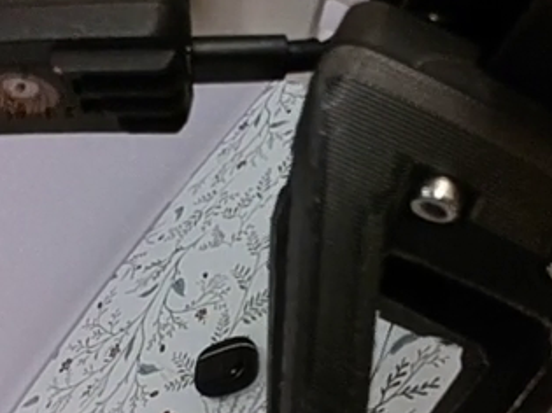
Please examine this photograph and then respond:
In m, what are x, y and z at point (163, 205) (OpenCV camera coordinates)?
(-0.142, -0.002, 0.751)

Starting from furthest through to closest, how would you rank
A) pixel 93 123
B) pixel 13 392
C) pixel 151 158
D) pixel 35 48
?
pixel 151 158
pixel 13 392
pixel 93 123
pixel 35 48

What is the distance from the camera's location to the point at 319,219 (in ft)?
0.236

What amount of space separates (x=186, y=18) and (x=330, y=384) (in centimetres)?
6.3

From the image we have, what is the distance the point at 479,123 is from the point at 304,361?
3.6cm

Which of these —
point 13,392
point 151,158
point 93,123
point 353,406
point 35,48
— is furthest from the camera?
point 151,158

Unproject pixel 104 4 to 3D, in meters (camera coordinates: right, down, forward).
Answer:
(-0.028, -0.033, 0.092)

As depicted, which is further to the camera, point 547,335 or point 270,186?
point 270,186

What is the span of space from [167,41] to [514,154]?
0.185ft

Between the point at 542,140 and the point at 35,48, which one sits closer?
the point at 542,140

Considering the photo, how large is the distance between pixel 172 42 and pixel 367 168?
4.3cm

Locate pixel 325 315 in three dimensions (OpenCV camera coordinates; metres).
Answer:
(0.006, 0.013, 0.071)

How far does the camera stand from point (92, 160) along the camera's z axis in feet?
2.241

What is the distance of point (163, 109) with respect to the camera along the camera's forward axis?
107 mm

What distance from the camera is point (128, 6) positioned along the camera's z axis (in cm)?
9.2

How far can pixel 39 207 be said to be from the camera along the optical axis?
0.639 meters

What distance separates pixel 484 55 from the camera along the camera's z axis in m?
0.073

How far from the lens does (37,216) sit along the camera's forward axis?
638 mm

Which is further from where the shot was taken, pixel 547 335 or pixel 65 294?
pixel 65 294

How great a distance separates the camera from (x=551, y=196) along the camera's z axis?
7.0cm

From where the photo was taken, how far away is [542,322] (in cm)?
8.3

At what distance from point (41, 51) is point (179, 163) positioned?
676 mm

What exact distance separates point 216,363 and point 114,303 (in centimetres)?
23.0
